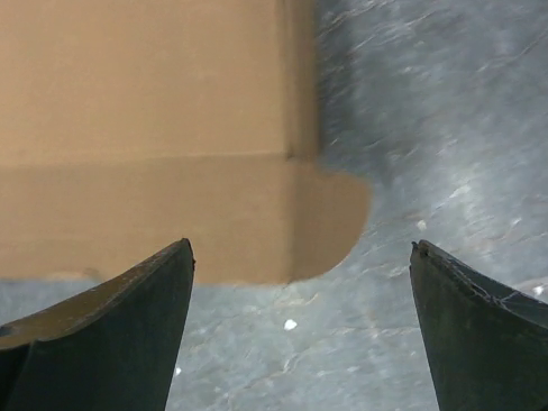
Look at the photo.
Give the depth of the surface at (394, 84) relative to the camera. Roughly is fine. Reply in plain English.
Somewhere near 25 cm.
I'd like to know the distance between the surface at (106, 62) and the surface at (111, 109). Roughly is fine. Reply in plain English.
It's about 2 cm.
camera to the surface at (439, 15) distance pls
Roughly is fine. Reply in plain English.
The depth is 24 cm.
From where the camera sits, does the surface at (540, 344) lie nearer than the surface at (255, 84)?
yes
